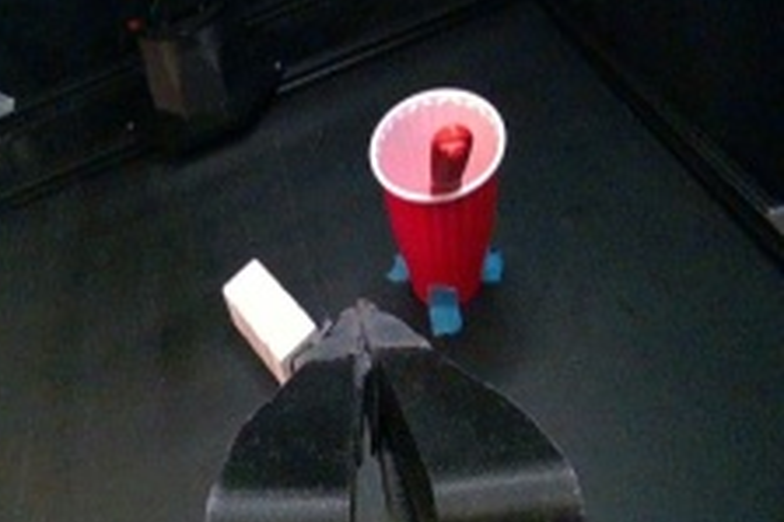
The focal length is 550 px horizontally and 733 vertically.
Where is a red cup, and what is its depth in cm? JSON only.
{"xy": [442, 236], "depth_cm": 42.2}
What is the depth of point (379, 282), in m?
0.496
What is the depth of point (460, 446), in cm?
8.2
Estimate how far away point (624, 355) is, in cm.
40.6
